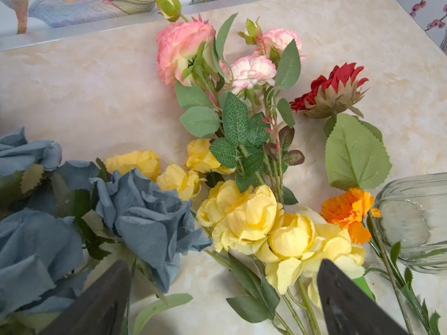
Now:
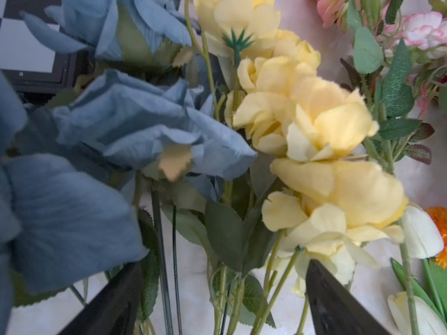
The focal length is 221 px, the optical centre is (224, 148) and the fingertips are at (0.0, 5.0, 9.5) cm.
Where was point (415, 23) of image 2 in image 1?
[235, 72]
